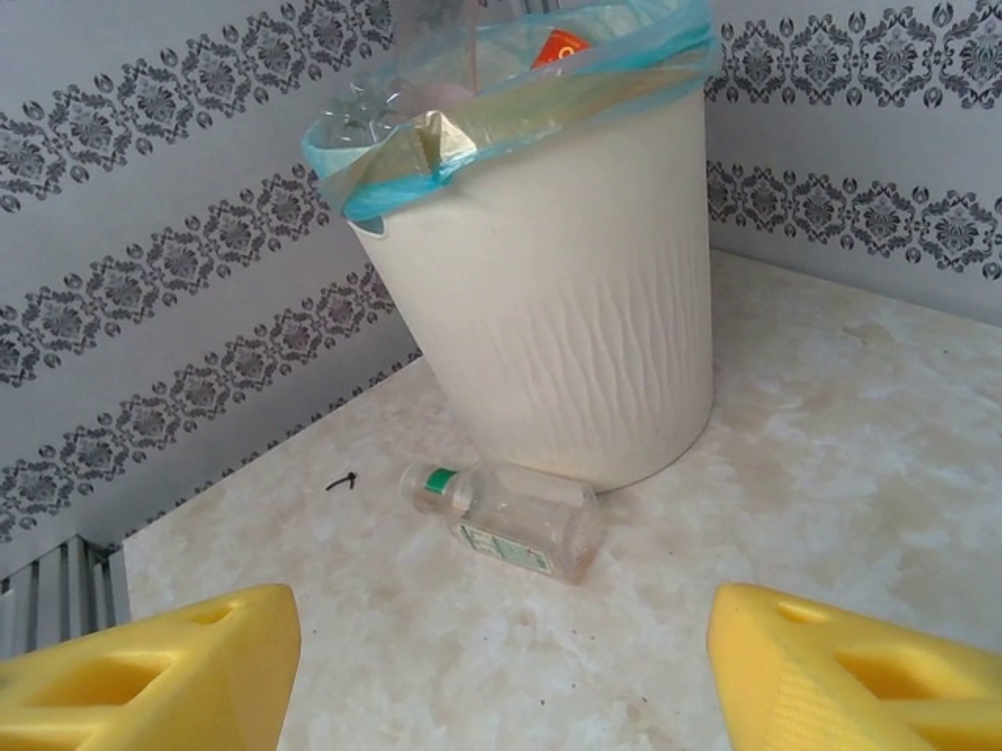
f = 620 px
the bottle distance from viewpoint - 422 millimeters
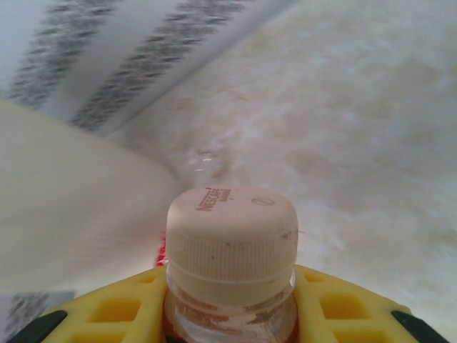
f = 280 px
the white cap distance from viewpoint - 56 millimeters
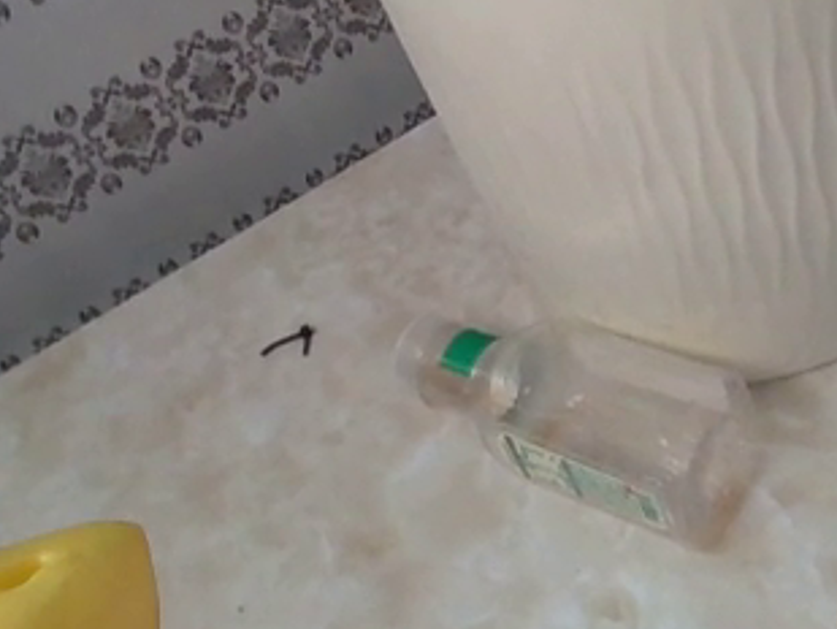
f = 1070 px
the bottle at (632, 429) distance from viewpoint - 402 millimeters
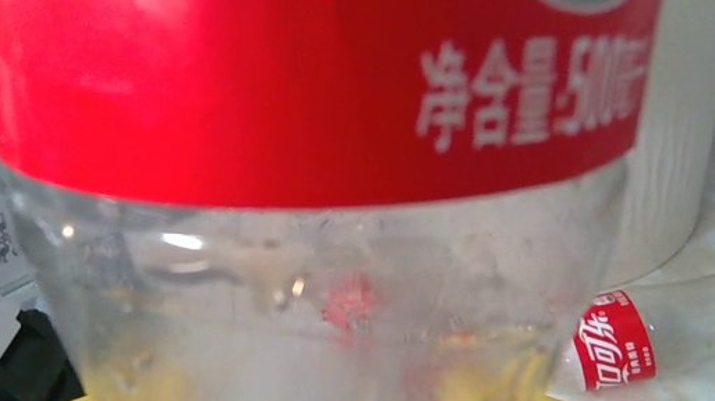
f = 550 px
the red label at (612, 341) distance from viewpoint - 355 millimeters
